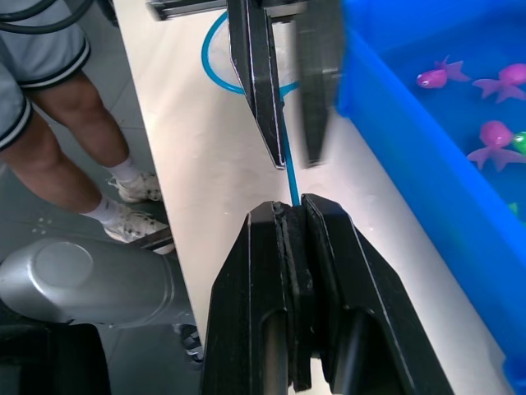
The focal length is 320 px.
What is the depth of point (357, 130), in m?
0.257
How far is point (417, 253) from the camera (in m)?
0.210
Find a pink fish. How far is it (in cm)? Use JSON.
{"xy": [512, 76], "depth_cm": 22.7}
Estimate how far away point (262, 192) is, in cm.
24.9
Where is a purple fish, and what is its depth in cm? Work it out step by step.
Location: (496, 135)
Edge pixels: (481, 129), (502, 168)
Apparent size = √((502 - 481)² + (168 - 129)²) = 44 px
Actual size ≈ 3.0 cm
Depth = focal length × actual size / apparent size = 320 × 3.0 / 44 = 21.8 cm
